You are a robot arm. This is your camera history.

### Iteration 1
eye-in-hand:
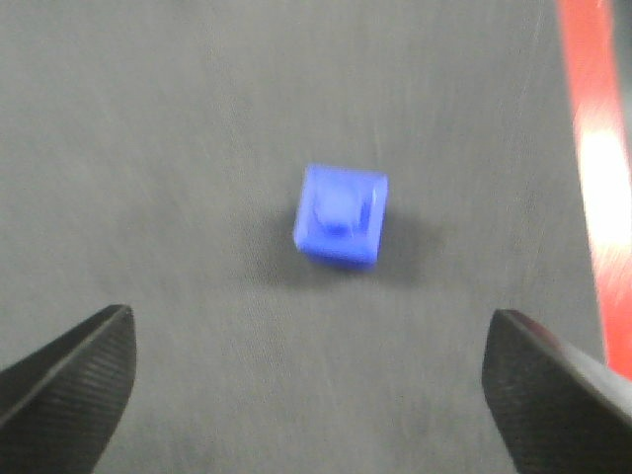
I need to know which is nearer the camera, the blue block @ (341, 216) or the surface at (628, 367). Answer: the blue block @ (341, 216)

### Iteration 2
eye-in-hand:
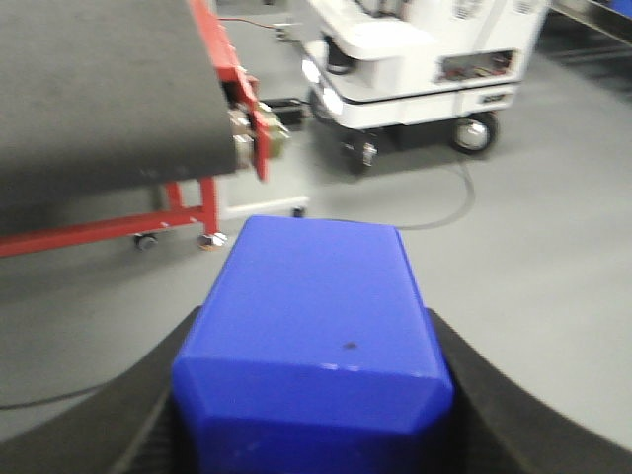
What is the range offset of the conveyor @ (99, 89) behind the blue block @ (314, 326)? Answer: 554 mm

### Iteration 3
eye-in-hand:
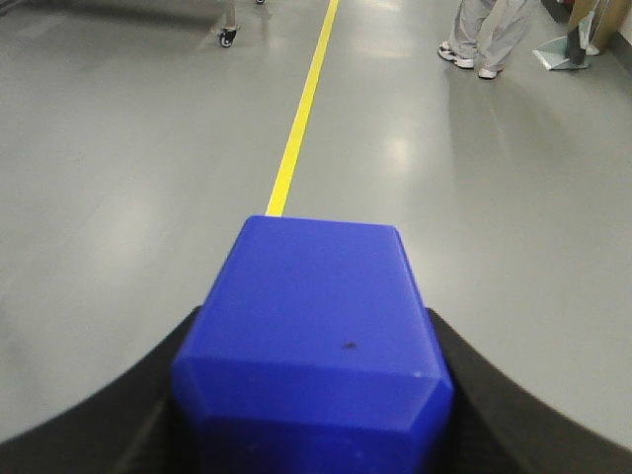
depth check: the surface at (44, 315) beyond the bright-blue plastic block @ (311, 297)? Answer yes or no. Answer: yes
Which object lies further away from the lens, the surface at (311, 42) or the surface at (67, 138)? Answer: the surface at (311, 42)
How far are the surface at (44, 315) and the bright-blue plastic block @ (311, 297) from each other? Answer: 1428 mm
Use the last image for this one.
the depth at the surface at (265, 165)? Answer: 1879 mm
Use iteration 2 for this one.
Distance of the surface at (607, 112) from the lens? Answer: 2413 mm
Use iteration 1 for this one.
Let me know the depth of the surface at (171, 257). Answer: 337 mm
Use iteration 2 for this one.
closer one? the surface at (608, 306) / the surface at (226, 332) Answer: the surface at (226, 332)
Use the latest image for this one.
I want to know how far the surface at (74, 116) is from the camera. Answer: 2064 mm
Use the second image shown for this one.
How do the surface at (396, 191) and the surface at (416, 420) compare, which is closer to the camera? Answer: the surface at (416, 420)
